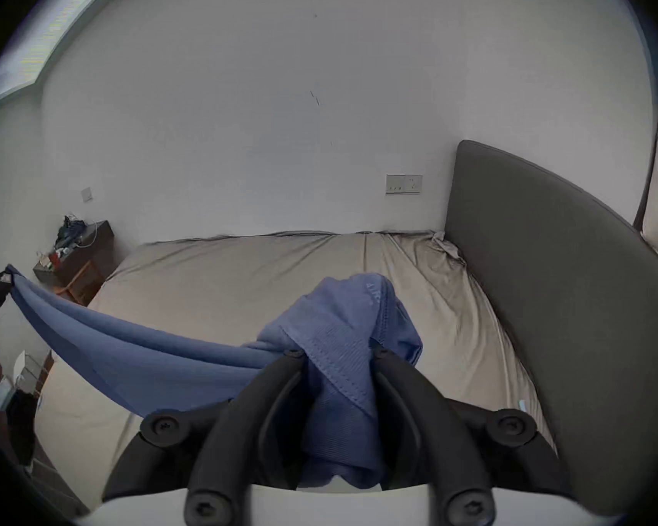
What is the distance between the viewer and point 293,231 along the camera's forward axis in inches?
44.14

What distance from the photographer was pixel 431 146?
0.826 metres

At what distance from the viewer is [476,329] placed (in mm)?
589

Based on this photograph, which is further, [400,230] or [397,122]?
[400,230]

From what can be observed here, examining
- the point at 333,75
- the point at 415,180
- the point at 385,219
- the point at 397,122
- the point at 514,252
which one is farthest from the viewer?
the point at 385,219

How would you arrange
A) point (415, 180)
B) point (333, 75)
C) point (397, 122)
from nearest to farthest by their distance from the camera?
point (333, 75)
point (397, 122)
point (415, 180)

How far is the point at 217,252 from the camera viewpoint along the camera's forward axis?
1030mm

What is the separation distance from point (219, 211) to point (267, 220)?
27.1 centimetres

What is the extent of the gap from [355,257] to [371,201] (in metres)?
0.290

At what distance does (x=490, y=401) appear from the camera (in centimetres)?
40.0

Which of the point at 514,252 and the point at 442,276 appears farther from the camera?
the point at 442,276

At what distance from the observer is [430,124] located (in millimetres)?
763

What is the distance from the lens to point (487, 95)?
541 millimetres

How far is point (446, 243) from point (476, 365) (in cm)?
61.7

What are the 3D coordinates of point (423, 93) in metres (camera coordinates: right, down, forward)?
(0.396, -0.714, 0.678)

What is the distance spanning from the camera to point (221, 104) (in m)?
0.713

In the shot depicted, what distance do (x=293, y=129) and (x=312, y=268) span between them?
1.969 feet

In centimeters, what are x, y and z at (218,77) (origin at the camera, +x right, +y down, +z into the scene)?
(-48.7, -78.3, 63.1)

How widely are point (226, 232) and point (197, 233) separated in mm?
199

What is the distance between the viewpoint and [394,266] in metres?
0.877

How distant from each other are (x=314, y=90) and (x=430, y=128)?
0.530 meters

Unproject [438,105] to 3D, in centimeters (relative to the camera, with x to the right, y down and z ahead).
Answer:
(47.0, -68.3, 70.3)

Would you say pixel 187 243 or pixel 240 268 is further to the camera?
pixel 187 243
